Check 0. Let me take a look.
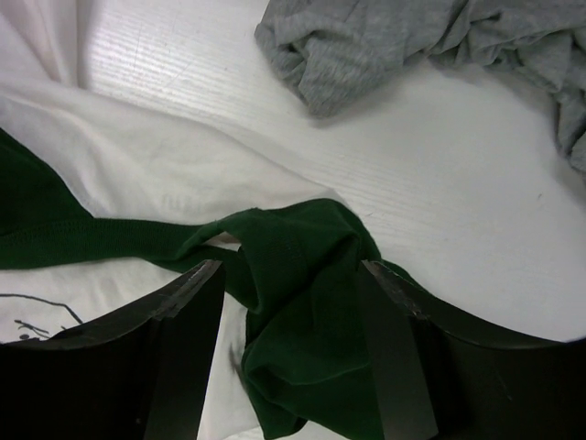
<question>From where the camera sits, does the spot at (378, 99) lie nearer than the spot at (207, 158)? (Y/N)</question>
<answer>N</answer>
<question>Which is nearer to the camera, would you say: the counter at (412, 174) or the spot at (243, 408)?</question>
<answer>the spot at (243, 408)</answer>
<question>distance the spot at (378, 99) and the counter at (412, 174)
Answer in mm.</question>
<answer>59 mm</answer>
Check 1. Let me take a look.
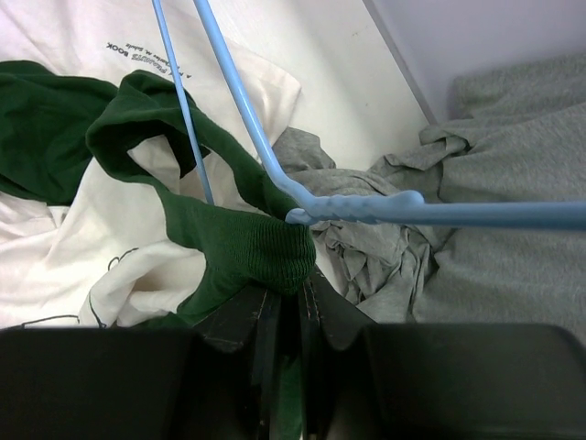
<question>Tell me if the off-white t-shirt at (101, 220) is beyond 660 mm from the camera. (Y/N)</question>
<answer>N</answer>
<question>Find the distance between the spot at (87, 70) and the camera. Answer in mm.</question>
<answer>355 mm</answer>
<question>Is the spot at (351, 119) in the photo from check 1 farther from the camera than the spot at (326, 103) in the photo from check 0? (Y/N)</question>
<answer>Y</answer>
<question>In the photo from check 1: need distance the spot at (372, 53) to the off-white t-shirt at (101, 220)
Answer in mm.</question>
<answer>429 mm</answer>
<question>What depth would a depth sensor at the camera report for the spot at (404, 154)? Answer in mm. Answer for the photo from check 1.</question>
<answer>498 mm</answer>
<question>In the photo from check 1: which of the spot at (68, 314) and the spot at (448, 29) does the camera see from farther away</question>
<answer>the spot at (448, 29)</answer>
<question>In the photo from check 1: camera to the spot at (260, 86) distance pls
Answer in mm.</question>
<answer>440 mm</answer>
